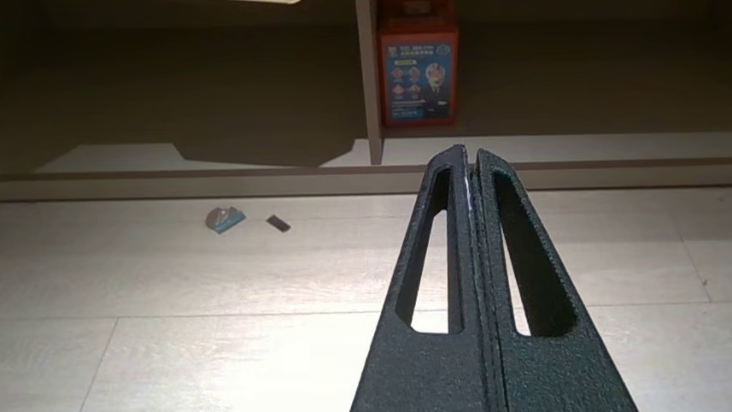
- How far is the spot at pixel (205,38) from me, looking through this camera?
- 51.2 inches.
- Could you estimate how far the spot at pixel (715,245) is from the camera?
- 35.1 inches.
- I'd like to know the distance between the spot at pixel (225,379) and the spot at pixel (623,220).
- 27.6 inches.
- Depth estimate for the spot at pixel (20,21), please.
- 50.1 inches.
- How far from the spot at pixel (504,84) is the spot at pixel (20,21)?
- 41.7 inches.
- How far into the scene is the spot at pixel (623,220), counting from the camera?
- 37.2 inches.
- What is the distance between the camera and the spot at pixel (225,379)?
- 32.0 inches.
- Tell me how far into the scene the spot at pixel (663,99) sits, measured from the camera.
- 41.2 inches.
